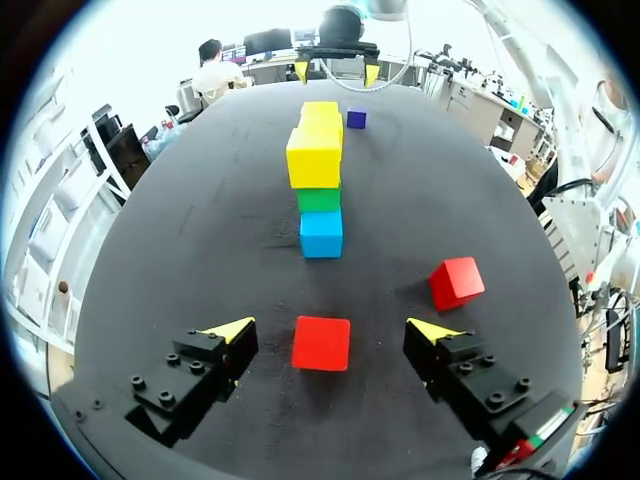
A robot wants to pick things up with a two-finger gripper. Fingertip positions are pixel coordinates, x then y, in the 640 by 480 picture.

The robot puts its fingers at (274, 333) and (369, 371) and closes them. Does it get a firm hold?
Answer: Yes

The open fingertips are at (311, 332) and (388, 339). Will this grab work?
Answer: No

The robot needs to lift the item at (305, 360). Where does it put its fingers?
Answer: [[281, 345], [361, 349]]

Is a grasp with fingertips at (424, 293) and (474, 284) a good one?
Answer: Yes

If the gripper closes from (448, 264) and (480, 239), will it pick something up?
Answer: No

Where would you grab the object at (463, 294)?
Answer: [[438, 257], [460, 323]]

